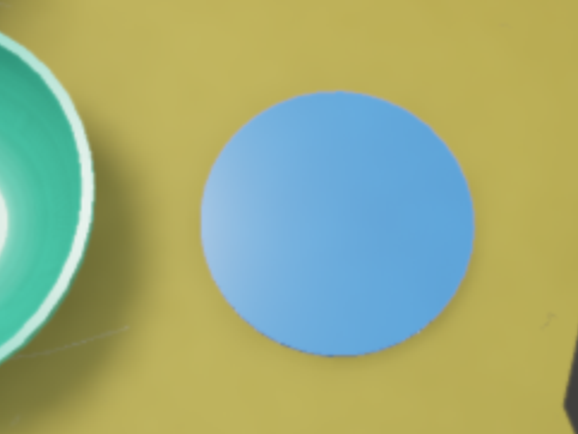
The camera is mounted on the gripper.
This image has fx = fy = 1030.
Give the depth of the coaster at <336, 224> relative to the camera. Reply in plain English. Maybe 34.1 centimeters.
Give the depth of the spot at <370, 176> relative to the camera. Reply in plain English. Maybe 34.5 centimeters.
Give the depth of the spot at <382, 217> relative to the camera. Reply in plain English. Maybe 34.2 centimeters.
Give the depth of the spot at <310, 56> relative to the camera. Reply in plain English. Maybe 35.9 centimeters.
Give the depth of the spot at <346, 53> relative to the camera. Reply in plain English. Maybe 36.0 centimeters.
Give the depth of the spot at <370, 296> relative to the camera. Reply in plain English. Maybe 33.6 centimeters.
